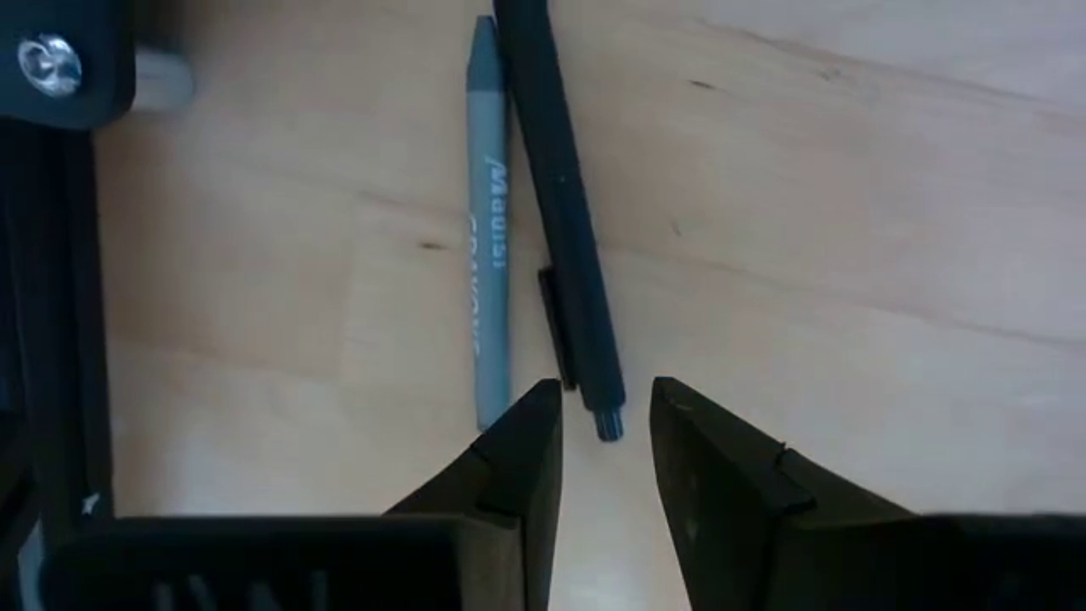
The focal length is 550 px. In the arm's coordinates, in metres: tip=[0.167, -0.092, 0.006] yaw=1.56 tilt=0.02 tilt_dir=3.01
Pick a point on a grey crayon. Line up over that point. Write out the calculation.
Grey crayon: pixel (489, 255)
Going straight down, the gripper lands at: (593, 377)
Error right in the image ~ -0.022 m
Error up in the image ~ 0.027 m
Image right, in the arm's axes = (cos(yaw), sin(yaw)) = (cos(1.56), sin(1.56)) = (0.011, 1.000)
Image up, in the arm's axes = (-sin(yaw), cos(yaw)) = (-1.000, 0.011)
Move = error right * image right + error up * image up = -0.022 * (0.011, 1.000) + 0.027 * (-1.000, 0.011) = (-0.027, -0.022) m
Goal = tip + move = (0.167, -0.092) + (-0.027, -0.022) = (0.140, -0.114) m
Length of the move = sqrt((-0.027)**2 + (-0.022)**2) = 0.035 m
Lined up before the move (within 0.02 m)? 0.035 >= 0.02, so no
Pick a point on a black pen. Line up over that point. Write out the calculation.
Black pen: pixel (560, 221)
Going straight down, the gripper lands at: (593, 377)
Error right in the image ~ -0.007 m
Error up in the image ~ 0.035 m
Image right, in the arm's axes = (cos(yaw), sin(yaw)) = (cos(1.56), sin(1.56)) = (0.011, 1.000)
Image up, in the arm's axes = (-sin(yaw), cos(yaw)) = (-1.000, 0.011)
Move = error right * image right + error up * image up = -0.007 * (0.011, 1.000) + 0.035 * (-1.000, 0.011) = (-0.035, -0.007) m
Goal = tip + move = (0.167, -0.092) + (-0.035, -0.007) = (0.132, -0.099) m
Length of the move = sqrt((-0.035)**2 + (-0.007)**2) = 0.036 m
Lined up before the move (within 0.02 m)? 0.036 >= 0.02, so no
